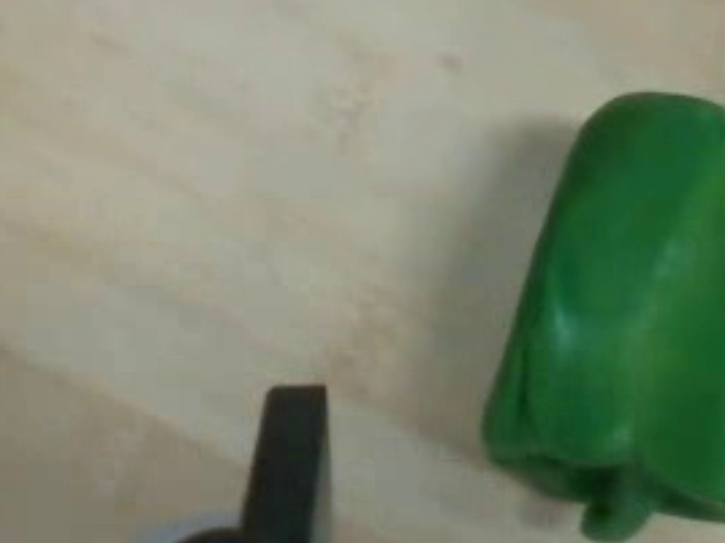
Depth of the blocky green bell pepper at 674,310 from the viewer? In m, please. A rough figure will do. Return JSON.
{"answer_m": 0.30}
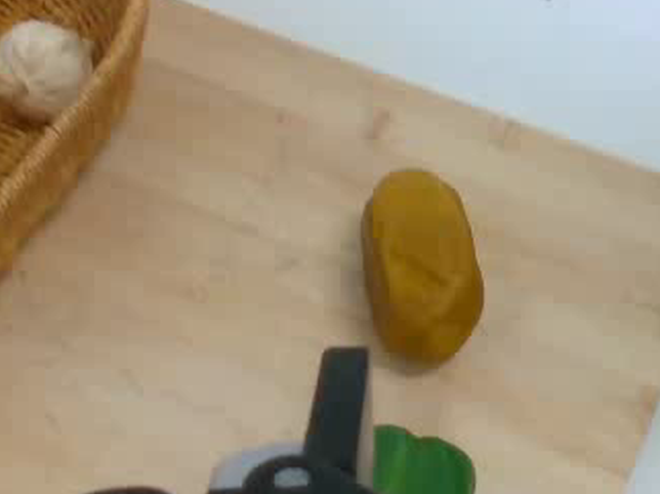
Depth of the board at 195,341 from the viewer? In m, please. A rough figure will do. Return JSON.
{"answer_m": 0.59}
